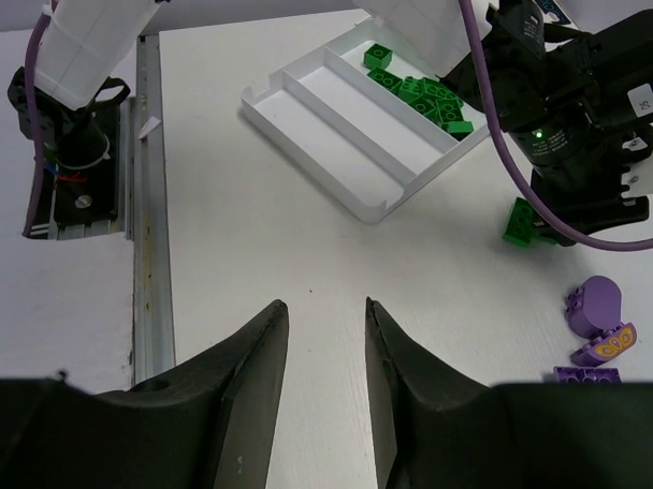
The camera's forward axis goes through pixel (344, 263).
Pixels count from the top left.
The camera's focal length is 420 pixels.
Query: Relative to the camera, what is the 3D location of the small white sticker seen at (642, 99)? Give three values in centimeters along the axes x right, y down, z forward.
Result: (21.3, -11.7, 29.6)
